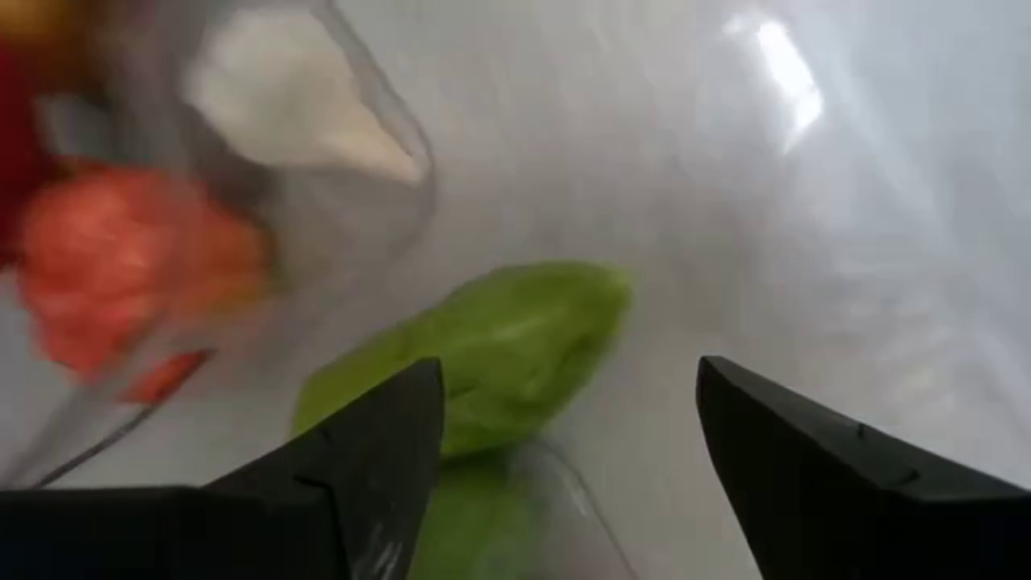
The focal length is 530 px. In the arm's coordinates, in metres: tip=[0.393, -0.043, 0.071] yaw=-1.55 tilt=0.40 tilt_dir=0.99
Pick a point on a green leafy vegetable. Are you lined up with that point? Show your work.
Green leafy vegetable: pixel (521, 331)
Where the gripper would land: (626, 320)
Offset right in the picture ≈ -0.028 m
Offset up in the picture ≈ 0.001 m
Picture right, in the arm's axes = (cos(yaw), sin(yaw)) = (cos(-1.55), sin(-1.55)) = (0.021, -1.000)
Picture up, in the arm's axes = (-sin(yaw), cos(yaw)) = (1.000, 0.021)
Move = offset right × picture right + offset up × picture up = -0.028 × (0.021, -1.000) + 0.001 × (1.000, 0.021) = (0.000, 0.028) m
New position = tip + move = (0.393, -0.043) + (0.000, 0.028) = (0.393, -0.015) m
Length of the move = √(0.000² + 0.028²) = 0.028 m
Lined up (within 0.02 m)? 0.028 ≥ 0.02, so no
